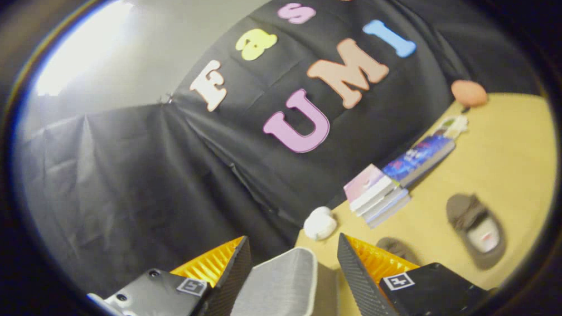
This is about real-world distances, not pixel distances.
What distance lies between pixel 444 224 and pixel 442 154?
284mm

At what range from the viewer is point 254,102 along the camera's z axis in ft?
3.096

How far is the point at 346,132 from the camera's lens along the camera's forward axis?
33.09 inches

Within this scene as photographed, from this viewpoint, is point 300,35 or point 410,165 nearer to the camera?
point 410,165

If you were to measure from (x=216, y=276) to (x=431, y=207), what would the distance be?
499 mm

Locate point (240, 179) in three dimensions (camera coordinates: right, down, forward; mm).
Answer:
(-235, 138, 1035)

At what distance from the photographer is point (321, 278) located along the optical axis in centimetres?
33.7

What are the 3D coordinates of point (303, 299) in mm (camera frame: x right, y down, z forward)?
(35, 305, 241)

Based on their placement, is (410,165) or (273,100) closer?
(410,165)

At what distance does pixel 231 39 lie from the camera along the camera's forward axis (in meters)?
0.877

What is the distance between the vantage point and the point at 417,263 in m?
0.231

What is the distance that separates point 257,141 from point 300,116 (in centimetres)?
28.2

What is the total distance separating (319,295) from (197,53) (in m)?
1.530

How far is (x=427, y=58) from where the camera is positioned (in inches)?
22.98

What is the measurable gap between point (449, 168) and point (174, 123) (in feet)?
4.533

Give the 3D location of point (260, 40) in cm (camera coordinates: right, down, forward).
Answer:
(-13.4, -76.8, 83.4)

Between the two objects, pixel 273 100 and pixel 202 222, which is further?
pixel 273 100

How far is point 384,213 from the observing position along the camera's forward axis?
46.6cm

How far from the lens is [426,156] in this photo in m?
0.465

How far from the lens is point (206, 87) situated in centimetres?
100.8

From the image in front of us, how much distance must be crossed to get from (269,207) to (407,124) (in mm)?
917
